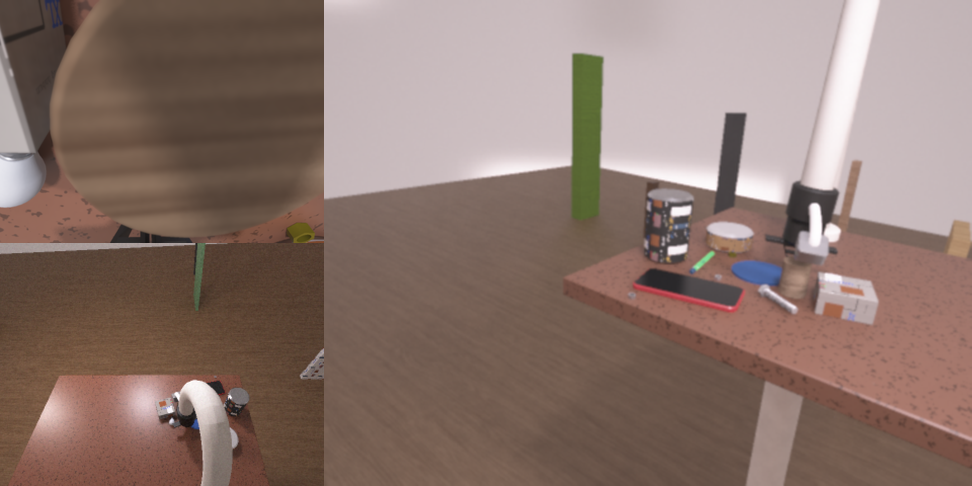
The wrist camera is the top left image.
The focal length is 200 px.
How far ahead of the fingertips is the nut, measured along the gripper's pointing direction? roughly 0.6 cm
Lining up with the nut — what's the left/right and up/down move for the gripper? 9.5 cm to the right, then 3.8 cm down
